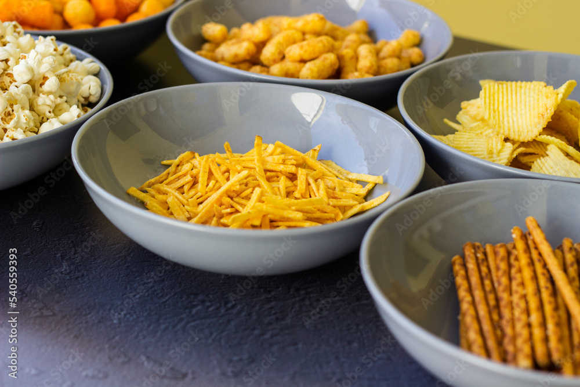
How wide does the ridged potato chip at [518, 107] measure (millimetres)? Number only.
47
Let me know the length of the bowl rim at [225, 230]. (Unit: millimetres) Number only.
185
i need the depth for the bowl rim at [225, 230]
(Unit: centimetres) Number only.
37.2
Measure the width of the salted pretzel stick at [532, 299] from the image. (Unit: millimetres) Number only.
6
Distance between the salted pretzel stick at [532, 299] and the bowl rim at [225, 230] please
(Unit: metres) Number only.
0.156
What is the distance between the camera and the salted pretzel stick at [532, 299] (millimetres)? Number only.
357
